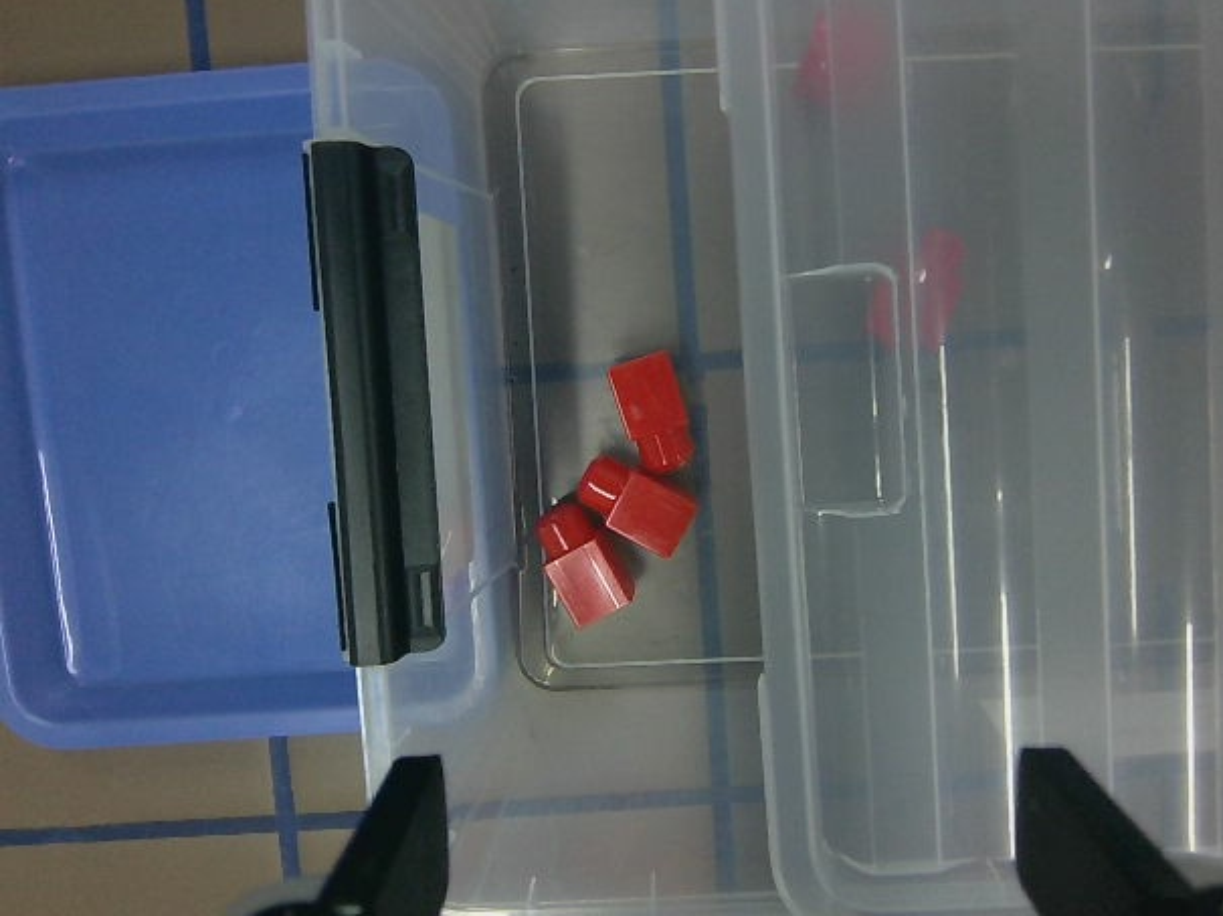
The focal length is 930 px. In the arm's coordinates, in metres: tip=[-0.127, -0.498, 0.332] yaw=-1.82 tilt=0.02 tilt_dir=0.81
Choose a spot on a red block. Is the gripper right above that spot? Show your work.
Red block: at (639, 506)
Where the gripper would land: (686, 490)
Gap right in the picture ≈ -0.023 m
Gap up in the picture ≈ -0.008 m
Picture right, in the arm's axes = (cos(yaw), sin(yaw)) = (cos(-1.82), sin(-1.82)) = (-0.247, -0.969)
Picture up, in the arm's axes = (-sin(yaw), cos(yaw)) = (0.969, -0.247)
Move = gap right × picture right + gap up × picture up = -0.023 × (-0.247, -0.969) + (-0.008) × (0.969, -0.247) = (-0.002, 0.024) m
Target = tip + move = (-0.127, -0.498) + (-0.002, 0.024) = (-0.129, -0.474) m
Distance to move = √((-0.002)² + 0.024²) = 0.024 m
Lined up (within 0.02 m)? 0.024 ≥ 0.02, so no
